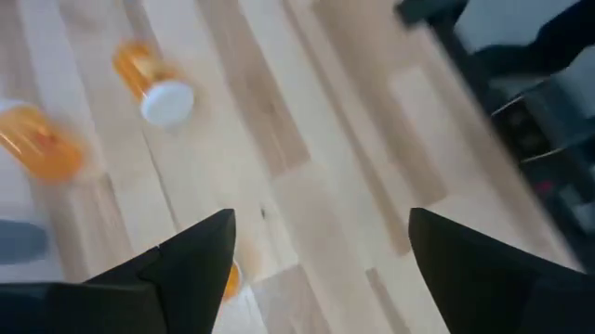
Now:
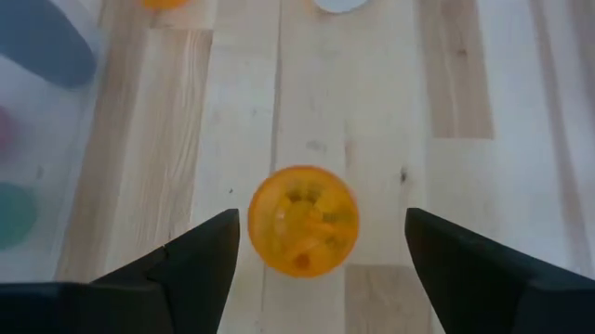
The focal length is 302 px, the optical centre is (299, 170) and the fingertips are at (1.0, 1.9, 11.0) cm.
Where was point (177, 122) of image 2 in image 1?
[114, 246]
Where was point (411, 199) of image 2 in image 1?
[274, 227]
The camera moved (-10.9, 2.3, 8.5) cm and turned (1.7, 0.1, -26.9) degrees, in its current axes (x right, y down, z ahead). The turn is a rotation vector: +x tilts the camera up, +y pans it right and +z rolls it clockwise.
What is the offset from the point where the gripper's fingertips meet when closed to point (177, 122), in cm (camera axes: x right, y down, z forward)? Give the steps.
In image 1: (114, 246)
Lens distortion: small
With the camera's turn undone = (114, 246) rotated by (-1.7, -0.1, 26.9) degrees = (96, 163)
Disparity in x = 96 - 177 = -81 px
Pixels from centre = 96 - 299 = -203 px
Depth = (focal length * move right - pixels from centre * move ahead) / disparity = (302 * (-10.9) - (-203) * 8.5) / (-81) = (-3291.8 - (-1725.5)) / (-81) = -1566.3 / (-81) = 19.3 cm
Right of the camera = (x - centre x) * depth / focal length = (177 - 299) * 19.3 / 302 = -7.8 cm
Down from the camera = (y - centre y) * depth / focal length = (122 - 170) * 19.3 / 302 = -3.1 cm
From the fingertips = (right, down, depth) - fingertips = (-7.8, -3.1, 19.3) - (1.0, 1.9, 11.0) = (-8.8, -5.0, 8.3) cm
Between the fingers? no
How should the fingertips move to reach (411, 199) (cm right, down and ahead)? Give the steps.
In image 1: (274, 227)
Lens distortion: small
With the camera's turn undone = (274, 227) rotated by (-1.7, -0.1, 26.9) degrees = (248, 218)
Disparity in x = 248 - 411 = -163 px
Pixels from centre = 248 - 299 = -51 px
Depth = (focal length * move right - pixels from centre * move ahead) / disparity = (302 * (-10.9) - (-51) * 8.5) / (-163) = (-3291.8 - (-433.5)) / (-163) = -2858.3 / (-163) = 17.5 cm
Right of the camera = (x - centre x) * depth / focal length = (411 - 299) * 17.5 / 302 = 6.5 cm
Down from the camera = (y - centre y) * depth / focal length = (199 - 170) * 17.5 / 302 = 1.7 cm
From the fingertips = (right, down, depth) - fingertips = (6.5, 1.7, 17.5) - (1.0, 1.9, 11.0) = (5.5, -0.2, 6.5) cm
Between the fingers? no
